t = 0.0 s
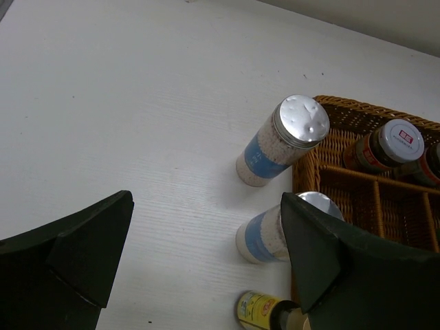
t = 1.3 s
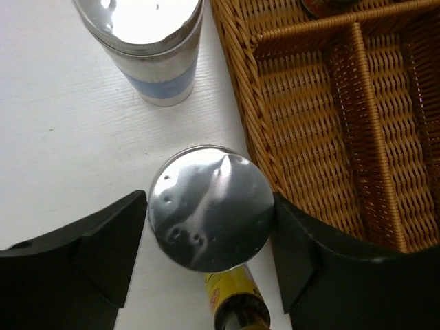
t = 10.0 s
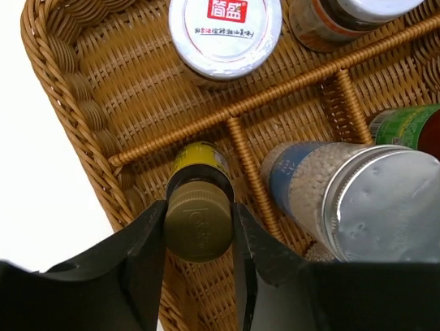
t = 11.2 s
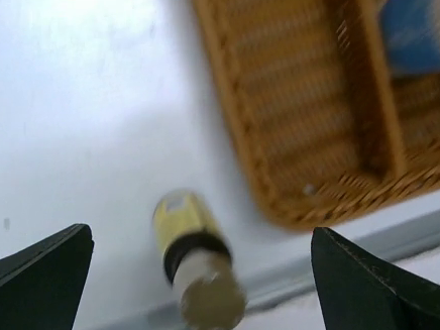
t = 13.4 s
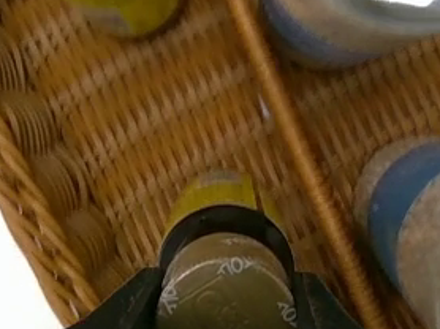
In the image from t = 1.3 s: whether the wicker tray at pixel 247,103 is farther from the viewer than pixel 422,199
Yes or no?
no
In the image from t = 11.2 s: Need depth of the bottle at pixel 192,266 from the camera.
Roughly 6.6 inches from the viewpoint.
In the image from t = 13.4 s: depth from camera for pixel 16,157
Depth: 8.7 inches.
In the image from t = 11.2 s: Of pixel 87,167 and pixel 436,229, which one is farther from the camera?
It's pixel 436,229.
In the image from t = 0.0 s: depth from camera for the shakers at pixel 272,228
10.0 inches from the camera.
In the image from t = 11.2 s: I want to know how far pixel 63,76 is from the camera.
11.0 inches or so.
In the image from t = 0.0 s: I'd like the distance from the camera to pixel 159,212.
Looks like 13.9 inches.
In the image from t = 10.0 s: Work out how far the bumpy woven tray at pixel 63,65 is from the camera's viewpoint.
Depth: 8.7 inches.
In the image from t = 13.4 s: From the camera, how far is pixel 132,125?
That's 10.6 inches.
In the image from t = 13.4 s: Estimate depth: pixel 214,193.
Close to 6.8 inches.
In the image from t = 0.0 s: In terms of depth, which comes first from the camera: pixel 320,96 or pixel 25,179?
Pixel 25,179 is closer to the camera.
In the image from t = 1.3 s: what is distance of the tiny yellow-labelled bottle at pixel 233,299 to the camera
6.7 inches, roughly.
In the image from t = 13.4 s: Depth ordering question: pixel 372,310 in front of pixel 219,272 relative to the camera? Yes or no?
no
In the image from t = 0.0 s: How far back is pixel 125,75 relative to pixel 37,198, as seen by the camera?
by 3.6 inches
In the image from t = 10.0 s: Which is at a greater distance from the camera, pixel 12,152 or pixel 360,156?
Pixel 12,152 is further away.
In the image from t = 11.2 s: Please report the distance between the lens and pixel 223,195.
Around 12.1 inches.
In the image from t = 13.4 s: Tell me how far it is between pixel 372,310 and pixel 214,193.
Estimated: 3.3 inches.
